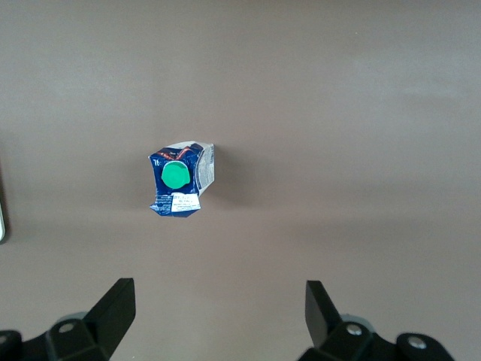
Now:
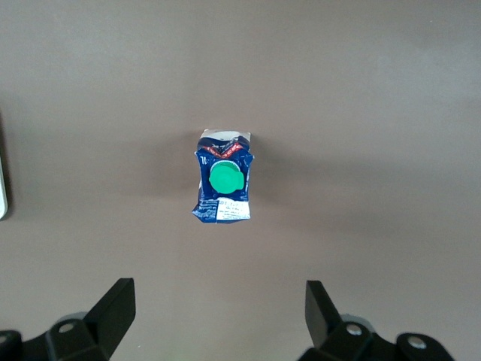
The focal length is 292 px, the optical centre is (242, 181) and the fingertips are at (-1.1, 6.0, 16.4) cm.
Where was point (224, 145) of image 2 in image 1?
[179, 151]
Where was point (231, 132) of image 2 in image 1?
[189, 142]
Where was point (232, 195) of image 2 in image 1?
[183, 190]
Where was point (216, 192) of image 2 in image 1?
[169, 188]
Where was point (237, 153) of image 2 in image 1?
[184, 154]
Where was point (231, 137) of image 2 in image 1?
[187, 145]
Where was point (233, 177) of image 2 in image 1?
[180, 173]
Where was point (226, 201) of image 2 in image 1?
[179, 195]
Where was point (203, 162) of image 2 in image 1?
[156, 164]
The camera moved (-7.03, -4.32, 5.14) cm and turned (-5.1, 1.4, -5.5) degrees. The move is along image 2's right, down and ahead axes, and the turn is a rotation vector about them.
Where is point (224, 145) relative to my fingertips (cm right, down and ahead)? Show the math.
In image 1: (179, 151)
Lens distortion: small
With the camera's turn undone = (179, 151) rotated by (5.1, -1.4, 5.5) degrees = (175, 118)
Shift in x = 175 - 224 = -49 px
Pixels from centre = 175 - 242 = -67 px
Depth = (focal length * move right - pixels from centre * move ahead) / shift = (292 * (-7.03) - (-67) * 5.14) / (-49) = (-2052.76 - (-344.38)) / (-49) = -1708.38 / (-49) = 34.9 cm
Right of the camera = (x - centre x) * depth / focal length = (224 - 242) * 34.9 / 292 = -2.2 cm
Down from the camera = (y - centre y) * depth / focal length = (145 - 181) * 34.9 / 292 = -4.3 cm
Offset = (right, down, depth) - fingertips = (-2.2, -4.3, 34.9) - (-1.1, 6.0, 16.4) = (-1.1, -10.3, 18.5) cm
Would the fingertips close on that exact spot? no
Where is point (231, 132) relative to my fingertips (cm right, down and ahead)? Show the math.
In image 1: (189, 142)
Lens distortion: small
With the camera's turn undone = (189, 142) rotated by (5.1, -1.4, 5.5) degrees = (186, 110)
Shift in x = 186 - 231 = -45 px
Pixels from centre = 186 - 242 = -56 px
Depth = (focal length * move right - pixels from centre * move ahead) / shift = (292 * (-7.03) - (-56) * 5.14) / (-45) = (-2052.76 - (-287.84)) / (-45) = -1764.92 / (-45) = 39.2 cm
Right of the camera = (x - centre x) * depth / focal length = (231 - 242) * 39.2 / 292 = -1.5 cm
Down from the camera = (y - centre y) * depth / focal length = (132 - 181) * 39.2 / 292 = -6.6 cm
Offset = (right, down, depth) - fingertips = (-1.5, -6.6, 39.2) - (-1.1, 6.0, 16.4) = (-0.4, -12.6, 22.8) cm
Would the fingertips close on that exact spot? no
